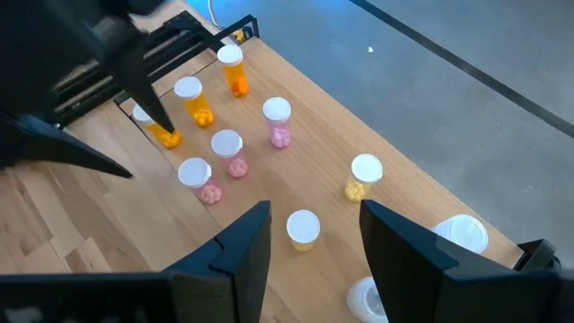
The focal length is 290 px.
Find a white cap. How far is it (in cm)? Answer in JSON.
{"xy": [194, 171], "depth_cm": 25.2}
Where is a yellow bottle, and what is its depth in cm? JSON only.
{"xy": [188, 88], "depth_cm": 29.4}
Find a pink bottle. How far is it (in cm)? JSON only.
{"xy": [275, 106], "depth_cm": 27.9}
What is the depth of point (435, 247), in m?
0.068
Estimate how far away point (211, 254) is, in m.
0.066
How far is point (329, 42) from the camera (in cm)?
178.3
